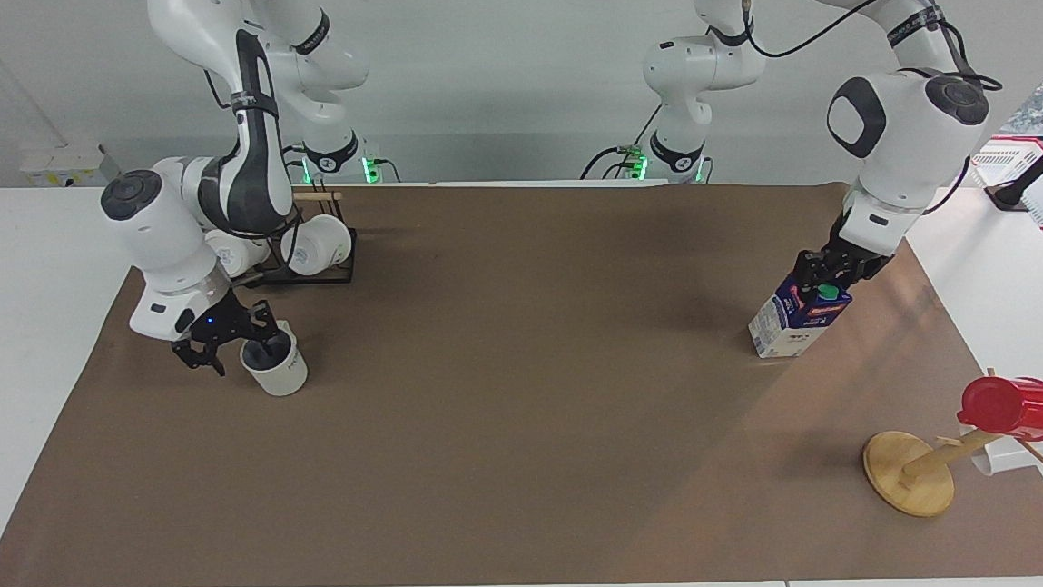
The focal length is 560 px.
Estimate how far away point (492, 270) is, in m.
1.110
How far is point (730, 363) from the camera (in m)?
0.992
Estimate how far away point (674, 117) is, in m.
1.225
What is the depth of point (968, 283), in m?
1.120
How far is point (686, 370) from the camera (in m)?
0.988
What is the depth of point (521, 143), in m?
1.936
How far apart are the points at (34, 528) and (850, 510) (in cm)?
121.0
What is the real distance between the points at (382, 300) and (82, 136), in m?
1.468
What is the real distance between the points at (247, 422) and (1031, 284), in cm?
152.2
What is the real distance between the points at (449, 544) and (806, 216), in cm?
99.0
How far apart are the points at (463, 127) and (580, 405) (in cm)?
121.5
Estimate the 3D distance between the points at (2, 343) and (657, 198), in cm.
128.8
